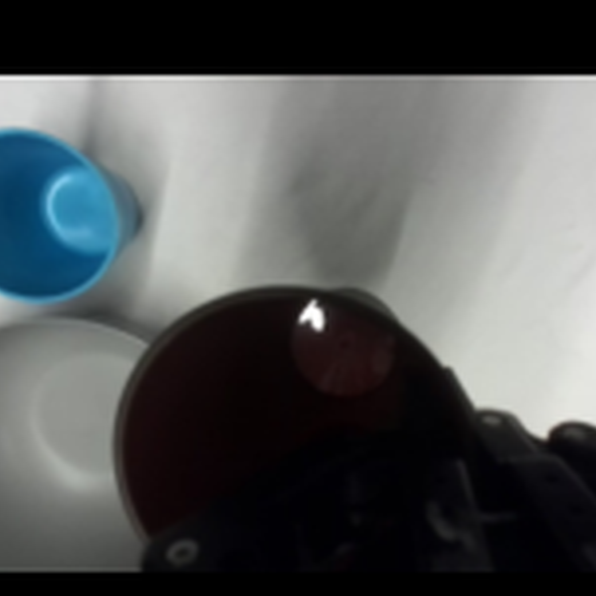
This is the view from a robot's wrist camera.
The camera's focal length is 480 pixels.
The grey bowl at (9, 451) is at a depth of thirty-three centimetres.
The surface at (570, 365) is at a depth of thirty-five centimetres.
The small bright blue cup at (33, 215) is at a depth of thirty-one centimetres.
The surface at (526, 171) is at a depth of thirty-two centimetres.
